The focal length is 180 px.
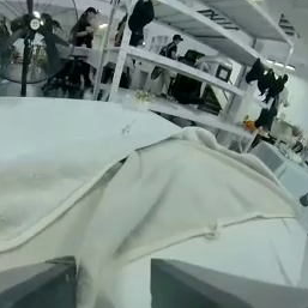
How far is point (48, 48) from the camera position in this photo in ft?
3.504

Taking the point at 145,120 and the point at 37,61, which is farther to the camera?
the point at 37,61

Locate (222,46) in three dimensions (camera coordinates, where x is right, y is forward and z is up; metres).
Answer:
(0.787, 1.894, 1.186)

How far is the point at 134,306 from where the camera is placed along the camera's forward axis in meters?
0.109

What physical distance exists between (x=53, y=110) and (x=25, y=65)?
1.001 metres

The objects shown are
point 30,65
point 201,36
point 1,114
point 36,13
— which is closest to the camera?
point 1,114

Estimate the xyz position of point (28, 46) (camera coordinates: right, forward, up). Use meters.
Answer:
(-0.798, 0.949, 0.764)

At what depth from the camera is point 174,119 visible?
2823mm

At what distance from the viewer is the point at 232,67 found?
6.226ft

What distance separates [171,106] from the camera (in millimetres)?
1763

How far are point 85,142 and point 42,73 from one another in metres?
1.207

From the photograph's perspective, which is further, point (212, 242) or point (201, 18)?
point (201, 18)

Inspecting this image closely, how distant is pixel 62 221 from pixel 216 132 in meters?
3.028

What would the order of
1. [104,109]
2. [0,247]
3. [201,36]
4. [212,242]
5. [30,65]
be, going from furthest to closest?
[201,36] > [30,65] > [104,109] > [212,242] > [0,247]

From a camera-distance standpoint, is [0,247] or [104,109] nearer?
[0,247]

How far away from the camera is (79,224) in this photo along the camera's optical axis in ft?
0.462

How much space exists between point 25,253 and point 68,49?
1.486m

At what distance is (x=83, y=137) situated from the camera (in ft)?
1.082

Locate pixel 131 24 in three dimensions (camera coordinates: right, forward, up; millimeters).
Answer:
(-115, 1095, 872)

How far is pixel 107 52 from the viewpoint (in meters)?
1.609

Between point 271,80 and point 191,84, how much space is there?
48.33 inches

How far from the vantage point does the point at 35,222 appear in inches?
4.91

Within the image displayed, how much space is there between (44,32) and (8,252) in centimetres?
138.1
